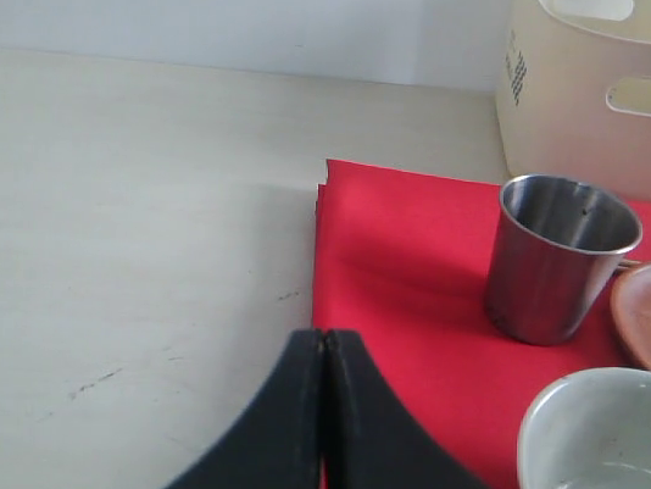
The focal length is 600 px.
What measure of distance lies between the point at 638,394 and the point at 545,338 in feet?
0.26

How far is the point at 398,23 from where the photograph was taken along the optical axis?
0.63 meters

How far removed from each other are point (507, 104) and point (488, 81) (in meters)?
0.12

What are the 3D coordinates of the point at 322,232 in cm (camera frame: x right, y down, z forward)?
(-0.2, -0.8, 40.3)

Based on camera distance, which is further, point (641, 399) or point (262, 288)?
point (262, 288)

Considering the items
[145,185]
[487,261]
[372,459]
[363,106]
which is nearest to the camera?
[372,459]

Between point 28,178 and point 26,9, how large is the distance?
268 mm

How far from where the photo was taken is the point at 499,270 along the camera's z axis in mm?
354

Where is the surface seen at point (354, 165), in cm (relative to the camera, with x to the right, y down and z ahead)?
(2.1, -5.9, 44.6)

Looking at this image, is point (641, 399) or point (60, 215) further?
point (60, 215)

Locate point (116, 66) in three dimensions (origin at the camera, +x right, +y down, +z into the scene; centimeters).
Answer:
(-22.4, -19.1, 63.8)

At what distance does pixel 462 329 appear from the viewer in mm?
371

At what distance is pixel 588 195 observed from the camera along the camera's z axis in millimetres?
362

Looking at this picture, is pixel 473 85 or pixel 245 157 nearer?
pixel 245 157

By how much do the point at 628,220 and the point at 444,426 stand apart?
0.501 ft

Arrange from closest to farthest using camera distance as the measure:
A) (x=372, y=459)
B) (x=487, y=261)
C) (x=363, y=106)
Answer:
(x=372, y=459)
(x=487, y=261)
(x=363, y=106)

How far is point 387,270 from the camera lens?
0.40m

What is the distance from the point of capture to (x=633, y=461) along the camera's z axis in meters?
0.29

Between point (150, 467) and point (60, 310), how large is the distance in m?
0.12

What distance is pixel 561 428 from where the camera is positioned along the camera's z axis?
28.4cm

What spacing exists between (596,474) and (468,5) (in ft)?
1.57

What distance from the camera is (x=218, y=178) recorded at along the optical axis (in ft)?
1.60

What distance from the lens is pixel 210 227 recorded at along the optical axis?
1.430ft
